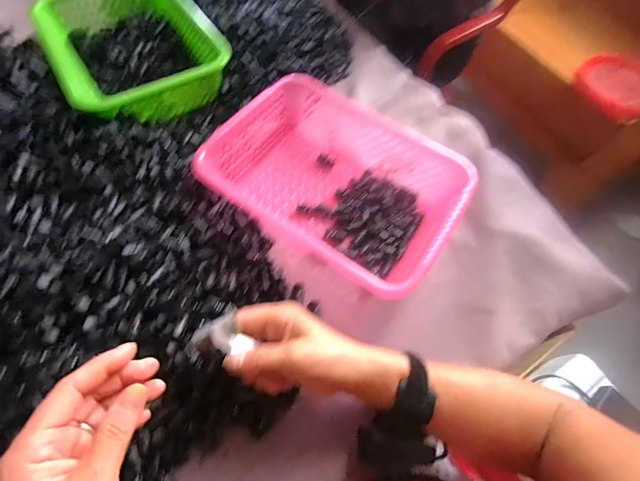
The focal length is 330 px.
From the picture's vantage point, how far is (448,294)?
0.416 metres

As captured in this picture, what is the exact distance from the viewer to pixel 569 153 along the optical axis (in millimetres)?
1064

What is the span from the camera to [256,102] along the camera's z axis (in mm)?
451

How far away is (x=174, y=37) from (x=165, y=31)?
20 millimetres

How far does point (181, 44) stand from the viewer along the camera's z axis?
0.580 meters

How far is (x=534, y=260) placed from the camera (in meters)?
0.426

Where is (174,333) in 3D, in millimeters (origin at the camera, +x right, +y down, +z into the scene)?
(-149, 95, 335)

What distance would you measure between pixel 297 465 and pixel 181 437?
0.388 feet

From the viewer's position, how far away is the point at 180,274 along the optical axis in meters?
0.362

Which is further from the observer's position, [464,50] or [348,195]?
[464,50]

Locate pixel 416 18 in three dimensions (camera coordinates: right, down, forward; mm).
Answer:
(229, -528, 776)

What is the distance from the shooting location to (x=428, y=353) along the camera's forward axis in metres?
0.386

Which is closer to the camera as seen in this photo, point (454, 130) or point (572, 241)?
point (572, 241)

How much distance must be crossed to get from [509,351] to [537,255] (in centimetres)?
13.5

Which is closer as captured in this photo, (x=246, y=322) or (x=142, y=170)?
(x=246, y=322)

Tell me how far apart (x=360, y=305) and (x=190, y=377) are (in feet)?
0.668

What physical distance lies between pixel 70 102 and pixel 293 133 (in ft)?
0.991

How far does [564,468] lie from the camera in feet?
0.872

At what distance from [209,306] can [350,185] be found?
25.7 cm

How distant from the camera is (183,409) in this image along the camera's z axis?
0.325 m

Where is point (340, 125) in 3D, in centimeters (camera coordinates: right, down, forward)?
(3.1, -17.5, 49.6)

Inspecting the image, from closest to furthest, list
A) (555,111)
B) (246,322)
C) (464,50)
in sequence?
(246,322) < (464,50) < (555,111)

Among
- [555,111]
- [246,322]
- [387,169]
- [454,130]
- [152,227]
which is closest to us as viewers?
[246,322]
